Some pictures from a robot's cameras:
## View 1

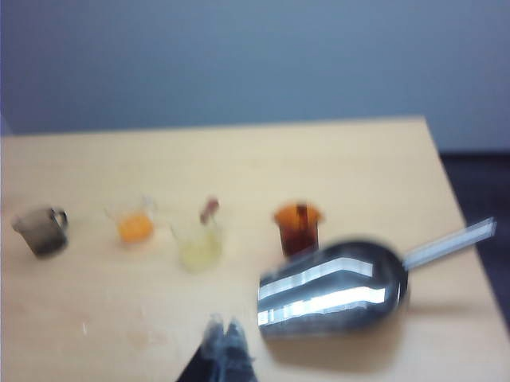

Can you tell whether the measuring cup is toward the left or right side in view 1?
Left.
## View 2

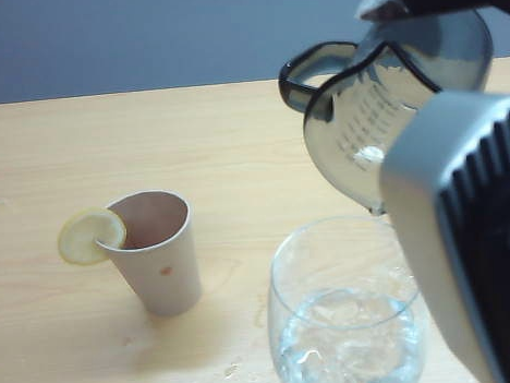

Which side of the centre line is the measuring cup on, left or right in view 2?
Right.
